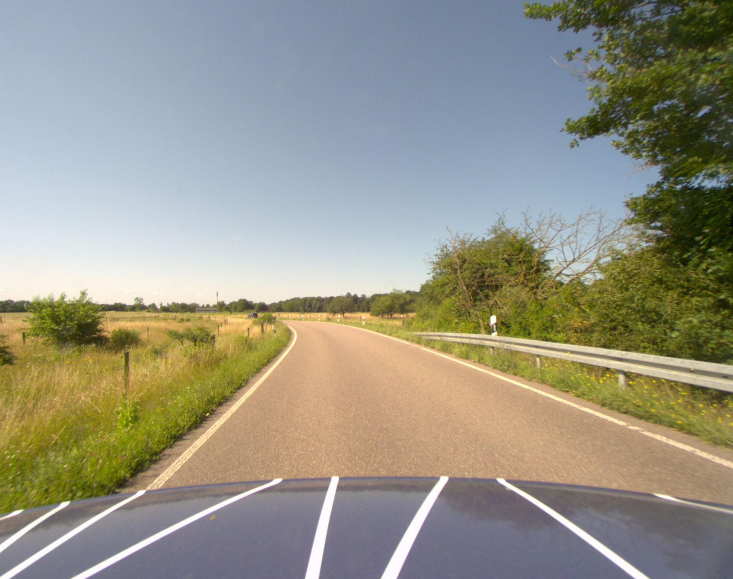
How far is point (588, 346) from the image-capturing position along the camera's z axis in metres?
9.53

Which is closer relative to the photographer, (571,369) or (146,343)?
(571,369)

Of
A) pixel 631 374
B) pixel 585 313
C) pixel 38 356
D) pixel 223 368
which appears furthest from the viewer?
pixel 38 356

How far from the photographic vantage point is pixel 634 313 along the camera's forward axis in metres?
7.39

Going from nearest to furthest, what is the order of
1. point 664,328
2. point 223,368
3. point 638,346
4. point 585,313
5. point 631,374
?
point 631,374 < point 664,328 < point 638,346 < point 223,368 < point 585,313

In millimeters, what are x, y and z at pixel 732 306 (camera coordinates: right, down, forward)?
(5983, 328, 5992)

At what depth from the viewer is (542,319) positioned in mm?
12747

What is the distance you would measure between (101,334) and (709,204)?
1005 inches

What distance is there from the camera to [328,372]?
8.72 meters

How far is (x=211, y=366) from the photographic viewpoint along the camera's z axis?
9967mm

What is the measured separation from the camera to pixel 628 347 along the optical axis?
7.76m

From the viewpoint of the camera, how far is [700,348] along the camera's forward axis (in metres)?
5.68

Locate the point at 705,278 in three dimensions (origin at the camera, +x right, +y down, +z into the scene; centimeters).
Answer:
(631, -15, 682)

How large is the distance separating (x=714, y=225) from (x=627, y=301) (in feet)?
6.69

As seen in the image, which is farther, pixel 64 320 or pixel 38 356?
pixel 64 320

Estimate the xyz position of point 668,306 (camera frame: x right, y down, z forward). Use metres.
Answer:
(5.99, 0.39, 7.15)

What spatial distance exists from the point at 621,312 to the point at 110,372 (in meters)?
17.0

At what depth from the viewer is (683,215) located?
653 centimetres

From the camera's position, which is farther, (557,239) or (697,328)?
(557,239)

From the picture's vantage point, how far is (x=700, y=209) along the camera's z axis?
615 centimetres

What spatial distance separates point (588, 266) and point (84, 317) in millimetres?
23860

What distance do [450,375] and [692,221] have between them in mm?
5187

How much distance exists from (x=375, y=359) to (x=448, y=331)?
765 centimetres
